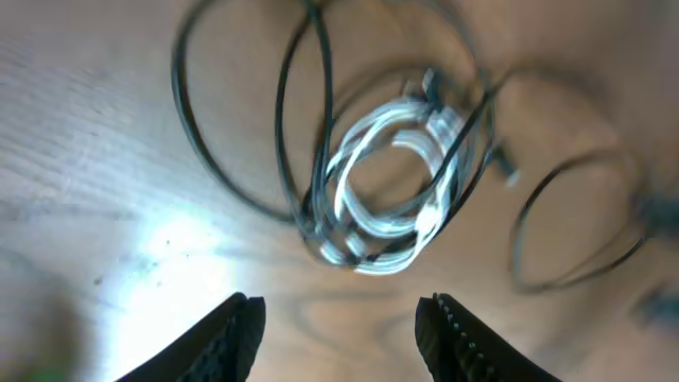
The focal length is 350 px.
The point at (528, 301) has a depth from the camera of 38.0 centimetres.
The range from the camera to the point at (622, 361) is 50.8 centimetres.
The distance from the point at (622, 361) to the point at (53, 265) is 69.7 centimetres.
Of the two, the point at (228, 302) and the point at (328, 108), the farther is the point at (328, 108).
The photo places the point at (53, 265) at a depth of 21.2 centimetres.
Looking through the camera, the point at (458, 365) is about 7.7 centimetres away.
The direct distance between the point at (458, 365) and the point at (131, 133) works out to 20.5 centimetres.
